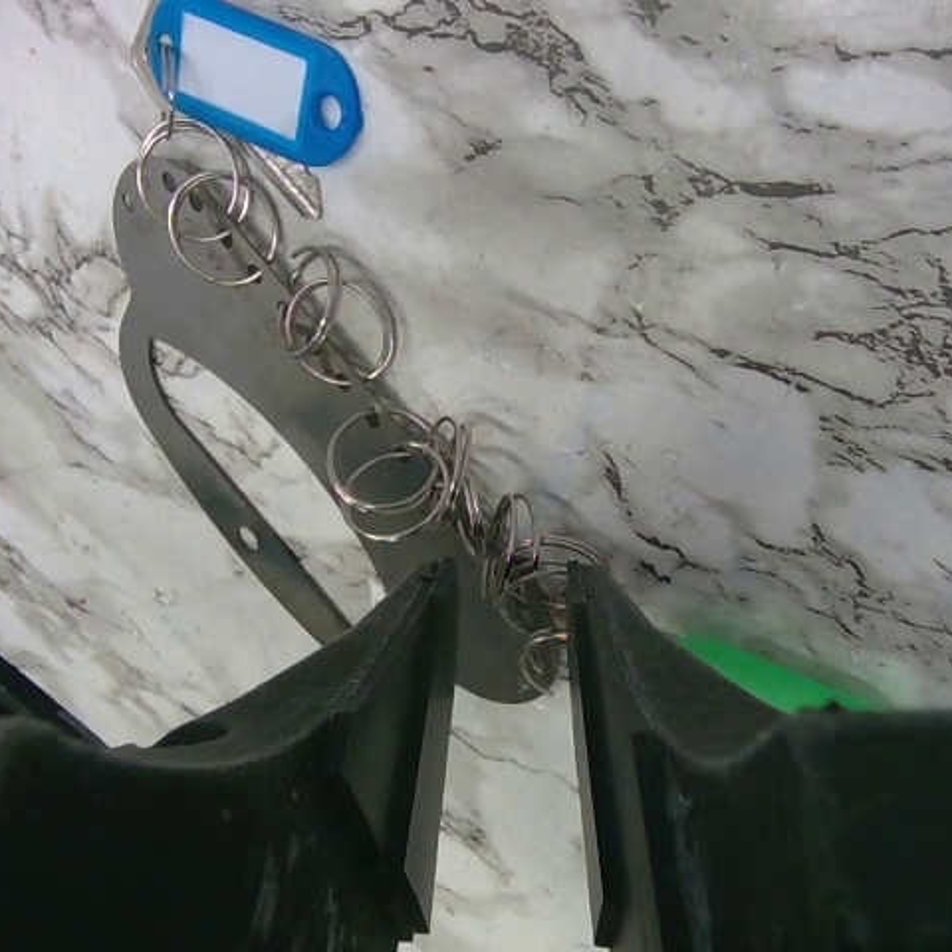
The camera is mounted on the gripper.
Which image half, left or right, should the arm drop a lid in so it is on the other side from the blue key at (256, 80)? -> Right
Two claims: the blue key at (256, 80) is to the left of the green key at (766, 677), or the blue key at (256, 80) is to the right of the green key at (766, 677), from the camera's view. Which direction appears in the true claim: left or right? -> Left
